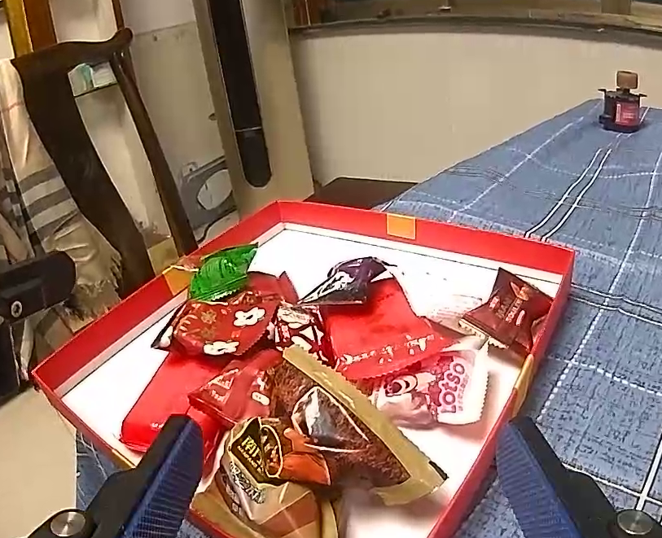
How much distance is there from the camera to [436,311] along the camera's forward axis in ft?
0.874

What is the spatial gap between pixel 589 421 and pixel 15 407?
69.14 inches

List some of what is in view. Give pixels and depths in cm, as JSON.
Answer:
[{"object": "brown wedge pack", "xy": [347, 422], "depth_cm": 18.4}]

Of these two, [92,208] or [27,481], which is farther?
[27,481]

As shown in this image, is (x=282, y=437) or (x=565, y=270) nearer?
(x=282, y=437)

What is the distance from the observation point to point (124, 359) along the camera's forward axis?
31.9 centimetres

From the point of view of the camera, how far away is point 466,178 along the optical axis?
0.505 metres

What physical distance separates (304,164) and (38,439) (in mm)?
1540

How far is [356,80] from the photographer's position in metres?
1.975

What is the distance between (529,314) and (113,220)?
27.96 inches

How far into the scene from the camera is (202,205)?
2.282m

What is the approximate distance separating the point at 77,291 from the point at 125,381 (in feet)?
1.585

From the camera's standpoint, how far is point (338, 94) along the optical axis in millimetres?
2072

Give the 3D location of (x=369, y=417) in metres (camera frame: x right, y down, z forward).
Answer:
(0.014, 0.056, 0.185)

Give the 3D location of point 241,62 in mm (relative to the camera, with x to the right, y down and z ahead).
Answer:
(-351, -805, 1813)

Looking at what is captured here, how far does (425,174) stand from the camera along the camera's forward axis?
1.962 m

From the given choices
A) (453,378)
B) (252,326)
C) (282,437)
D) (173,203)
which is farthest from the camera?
(173,203)

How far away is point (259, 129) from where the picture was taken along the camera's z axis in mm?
1966
